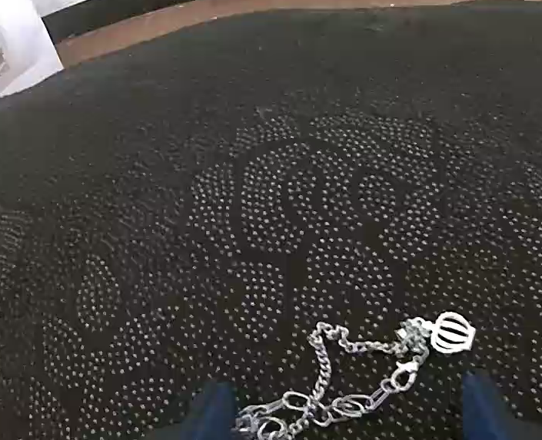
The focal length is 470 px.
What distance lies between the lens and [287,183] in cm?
16.9

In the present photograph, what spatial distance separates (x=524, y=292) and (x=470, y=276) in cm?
1.8

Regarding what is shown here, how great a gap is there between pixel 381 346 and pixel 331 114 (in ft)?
0.335

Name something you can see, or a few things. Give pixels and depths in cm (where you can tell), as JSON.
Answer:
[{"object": "small round charm", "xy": [452, 334], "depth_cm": 12.3}, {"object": "bench", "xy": [417, 198], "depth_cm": 15.6}, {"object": "silver chain", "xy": [294, 428]}]

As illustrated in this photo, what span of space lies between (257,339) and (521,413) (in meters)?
0.078

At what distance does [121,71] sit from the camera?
0.242 meters

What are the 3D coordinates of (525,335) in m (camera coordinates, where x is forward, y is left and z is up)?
(0.119, -0.073, -0.033)

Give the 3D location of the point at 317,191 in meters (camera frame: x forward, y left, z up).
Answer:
(0.164, -0.016, 0.010)

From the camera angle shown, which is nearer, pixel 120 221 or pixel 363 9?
pixel 120 221

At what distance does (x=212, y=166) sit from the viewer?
181 millimetres

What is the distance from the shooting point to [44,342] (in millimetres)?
145

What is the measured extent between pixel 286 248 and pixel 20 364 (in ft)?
0.333

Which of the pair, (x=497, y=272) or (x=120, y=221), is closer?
(x=497, y=272)

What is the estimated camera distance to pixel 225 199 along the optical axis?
0.553 ft

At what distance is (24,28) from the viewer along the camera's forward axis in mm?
970

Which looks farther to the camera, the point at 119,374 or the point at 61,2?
the point at 61,2

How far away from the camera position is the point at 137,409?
12.6 cm

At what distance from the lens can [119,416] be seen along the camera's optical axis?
125 mm
